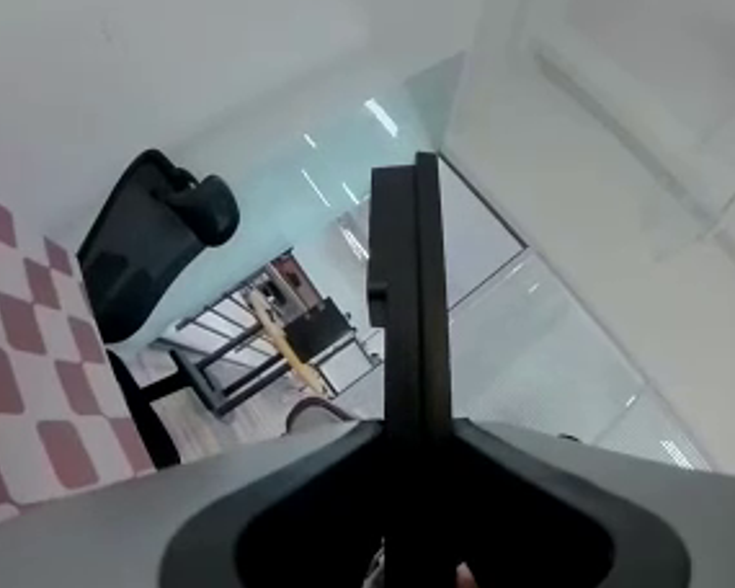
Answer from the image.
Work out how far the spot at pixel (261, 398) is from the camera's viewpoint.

10.6 feet

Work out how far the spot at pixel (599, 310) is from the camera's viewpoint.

6.8 feet

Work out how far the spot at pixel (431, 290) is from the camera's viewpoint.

0.4 feet

